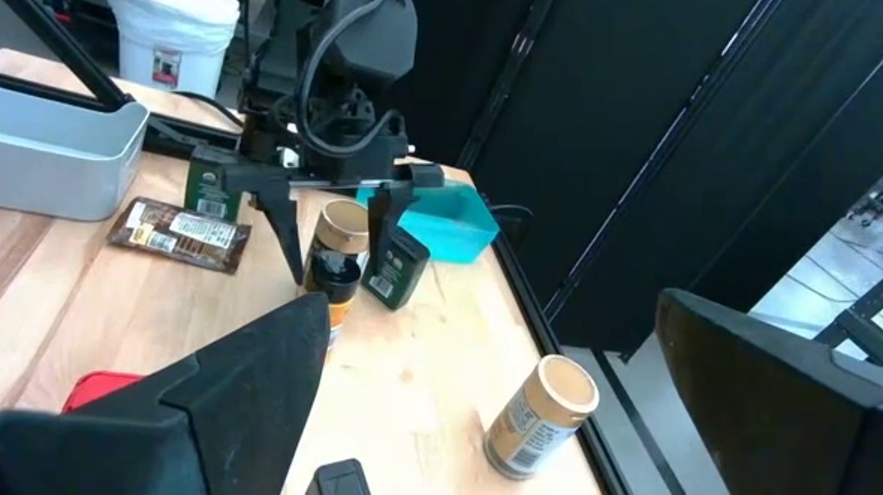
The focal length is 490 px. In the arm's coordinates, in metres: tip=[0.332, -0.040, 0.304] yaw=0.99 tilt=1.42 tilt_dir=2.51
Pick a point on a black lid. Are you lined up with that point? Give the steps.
Black lid: at (337, 271)
Where the gripper would land if it went straight down: below the picture
Error right in the picture ≈ -0.036 m
Error up in the picture ≈ 0.247 m
Picture right, in the arm's axes = (cos(yaw), sin(yaw)) = (cos(0.99), sin(0.99)) = (0.549, 0.836)
Picture up, in the arm's axes = (-sin(yaw), cos(yaw)) = (-0.836, 0.549)
Move = error right × picture right + error up × picture up = -0.036 × (0.549, 0.836) + 0.247 × (-0.836, 0.549) = (-0.226, 0.106) m
New position = tip + move = (0.332, -0.040) + (-0.226, 0.106) = (0.106, 0.066) m
Distance to move = √((-0.226)² + 0.106²) = 0.250 m
Lined up (within 0.02 m)? 0.250 ≥ 0.02, so no
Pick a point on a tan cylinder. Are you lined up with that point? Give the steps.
Tan cylinder: at (544, 414)
Where the gripper would land if it went straight down: below the picture
Error right in the picture ≈ 0.158 m
Error up in the picture ≈ 0.182 m
Picture right, in the arm's axes = (cos(yaw), sin(yaw)) = (cos(0.99), sin(0.99)) = (0.549, 0.836)
Picture up, in the arm's axes = (-sin(yaw), cos(yaw)) = (-0.836, 0.549)
Move = error right × picture right + error up × picture up = 0.158 × (0.549, 0.836) + 0.182 × (-0.836, 0.549) = (-0.065, 0.232) m
New position = tip + move = (0.332, -0.040) + (-0.065, 0.232) = (0.267, 0.192) m
Distance to move = √((-0.065)² + 0.232²) = 0.241 m
Lined up (within 0.02 m)? 0.241 ≥ 0.02, so no
